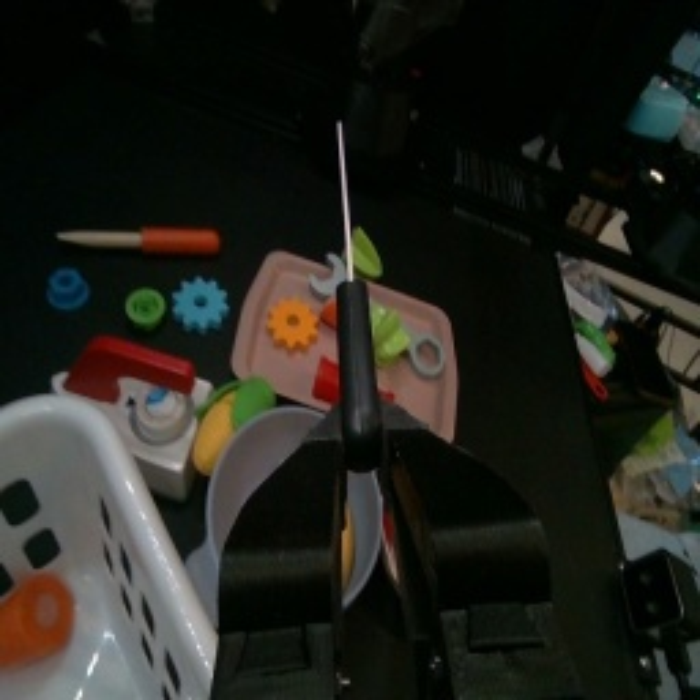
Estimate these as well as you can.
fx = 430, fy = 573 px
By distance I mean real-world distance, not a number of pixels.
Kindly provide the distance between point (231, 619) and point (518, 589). The distance is about 4.7 centimeters.
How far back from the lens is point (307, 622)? Approximately 7.0 centimeters.
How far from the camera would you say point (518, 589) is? Approximately 7.1 centimeters.
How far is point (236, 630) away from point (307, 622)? Somewhere around 1.2 centimeters.
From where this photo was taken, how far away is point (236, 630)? That's 6.9 centimeters.
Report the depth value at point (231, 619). The depth is 6.9 centimeters.
